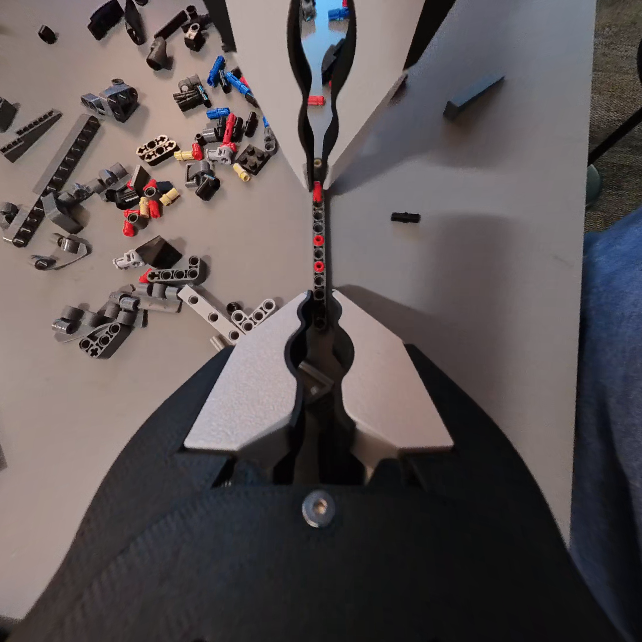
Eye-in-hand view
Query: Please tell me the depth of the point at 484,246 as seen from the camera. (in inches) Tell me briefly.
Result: 6.1 inches from the camera.
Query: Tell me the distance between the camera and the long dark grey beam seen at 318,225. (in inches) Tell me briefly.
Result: Roughly 6.2 inches.
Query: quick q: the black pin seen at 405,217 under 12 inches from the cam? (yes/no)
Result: yes
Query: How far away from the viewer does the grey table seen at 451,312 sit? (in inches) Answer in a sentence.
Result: Its depth is about 5.8 inches.
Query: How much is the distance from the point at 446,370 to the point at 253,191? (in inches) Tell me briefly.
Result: Straight line: 6.2 inches.
